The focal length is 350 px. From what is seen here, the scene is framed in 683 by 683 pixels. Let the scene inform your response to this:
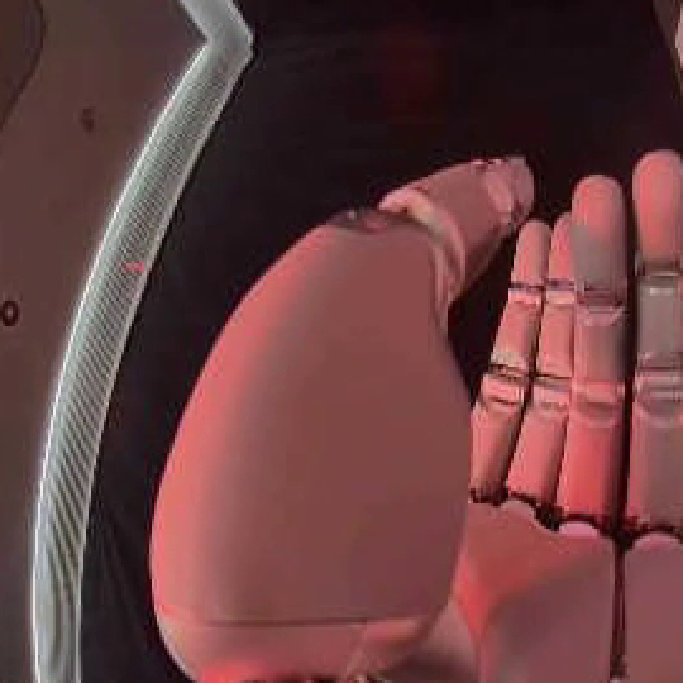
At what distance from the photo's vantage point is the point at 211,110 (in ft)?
4.934

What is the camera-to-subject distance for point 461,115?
30.23 inches

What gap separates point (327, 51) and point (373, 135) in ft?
1.763

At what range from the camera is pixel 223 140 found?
1398mm

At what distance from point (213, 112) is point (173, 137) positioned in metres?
0.239

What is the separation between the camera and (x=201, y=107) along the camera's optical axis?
147.5 cm

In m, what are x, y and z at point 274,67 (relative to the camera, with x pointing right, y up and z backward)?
(-0.357, 0.978, -1.372)

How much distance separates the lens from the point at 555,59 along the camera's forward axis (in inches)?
25.47

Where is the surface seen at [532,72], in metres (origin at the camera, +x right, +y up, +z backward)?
(0.473, 0.571, -0.678)

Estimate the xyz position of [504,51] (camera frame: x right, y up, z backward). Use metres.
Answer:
(0.427, 0.659, -0.739)

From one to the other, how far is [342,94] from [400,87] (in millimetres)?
227

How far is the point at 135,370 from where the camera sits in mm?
1291

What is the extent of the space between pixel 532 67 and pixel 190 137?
145.4cm

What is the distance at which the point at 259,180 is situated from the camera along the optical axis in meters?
1.152

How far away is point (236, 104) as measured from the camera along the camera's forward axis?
144.9cm

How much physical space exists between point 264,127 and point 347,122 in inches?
16.84

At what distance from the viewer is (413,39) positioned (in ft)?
3.081

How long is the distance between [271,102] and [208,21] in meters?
0.732
